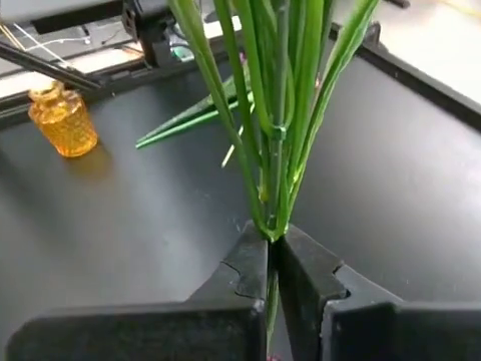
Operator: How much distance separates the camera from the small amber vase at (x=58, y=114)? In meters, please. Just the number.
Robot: 0.467
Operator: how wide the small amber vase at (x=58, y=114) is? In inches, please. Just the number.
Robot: 2.9
